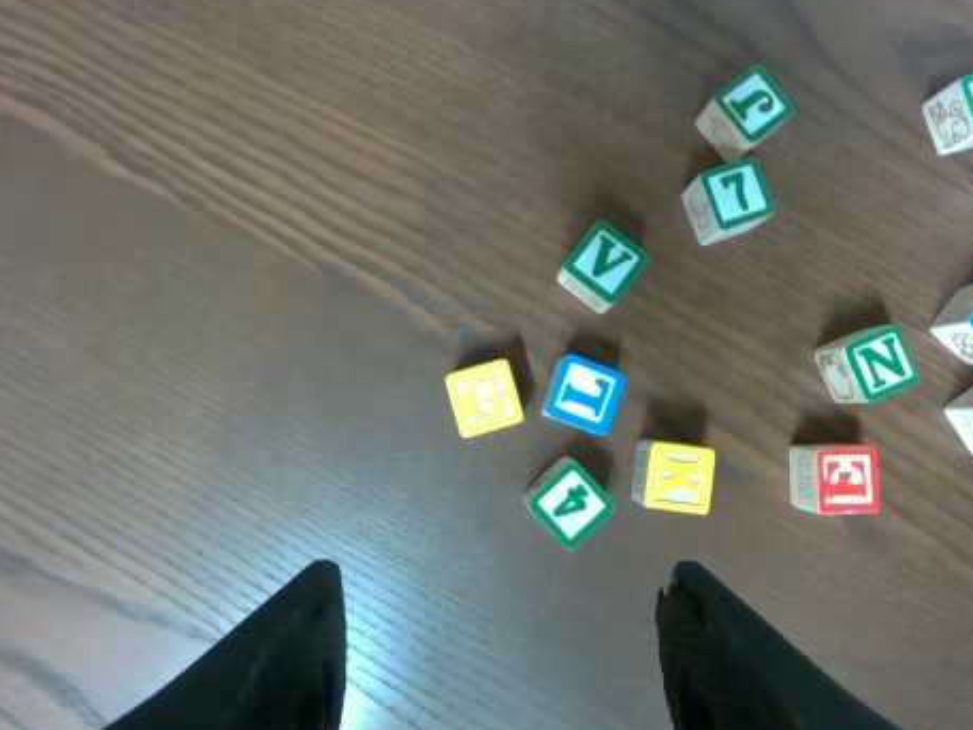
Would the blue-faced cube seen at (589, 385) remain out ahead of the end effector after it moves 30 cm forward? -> no
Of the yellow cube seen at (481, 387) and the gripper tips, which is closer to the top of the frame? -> the yellow cube seen at (481, 387)
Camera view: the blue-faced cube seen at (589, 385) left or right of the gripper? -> right
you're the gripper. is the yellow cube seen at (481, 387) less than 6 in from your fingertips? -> no
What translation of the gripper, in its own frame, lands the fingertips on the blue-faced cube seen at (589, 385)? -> right 4.3 cm; down 8.0 cm; forward 21.1 cm
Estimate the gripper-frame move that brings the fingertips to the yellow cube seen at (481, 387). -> left 0.7 cm; down 8.0 cm; forward 20.9 cm
